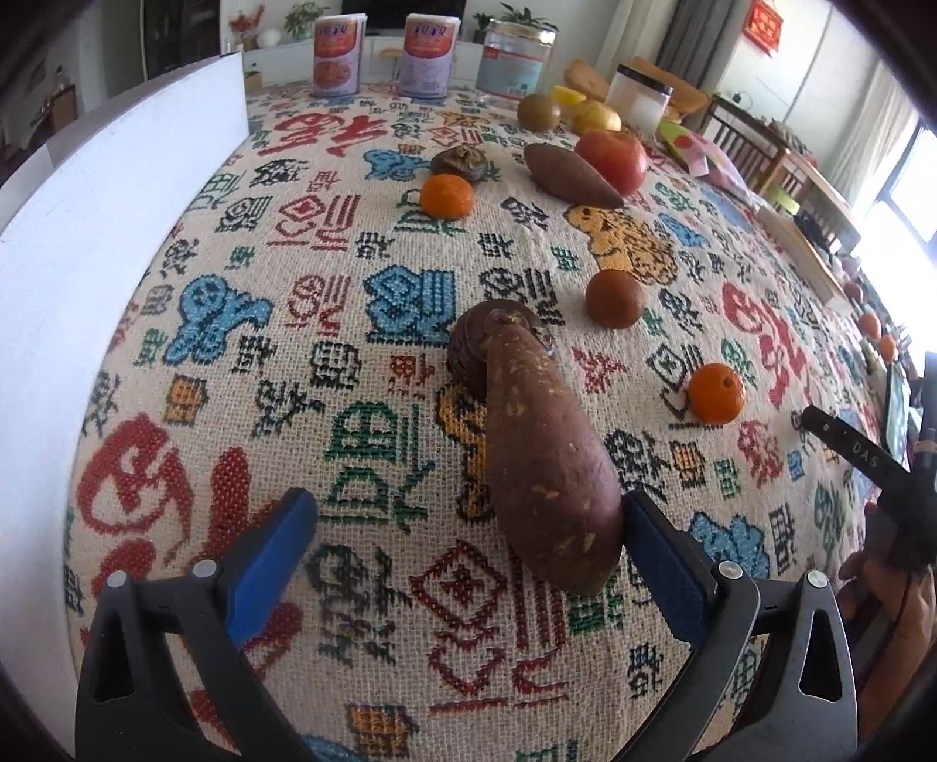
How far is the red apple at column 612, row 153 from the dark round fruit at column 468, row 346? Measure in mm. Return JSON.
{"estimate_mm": 230}
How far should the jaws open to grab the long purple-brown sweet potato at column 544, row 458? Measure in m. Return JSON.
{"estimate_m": 0.034}
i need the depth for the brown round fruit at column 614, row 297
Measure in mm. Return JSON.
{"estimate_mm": 162}
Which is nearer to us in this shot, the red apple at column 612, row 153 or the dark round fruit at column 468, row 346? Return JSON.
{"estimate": "dark round fruit"}
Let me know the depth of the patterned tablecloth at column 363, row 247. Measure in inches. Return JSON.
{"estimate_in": 7.1}
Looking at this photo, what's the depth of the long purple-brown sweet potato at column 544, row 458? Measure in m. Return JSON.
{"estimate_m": 0.091}
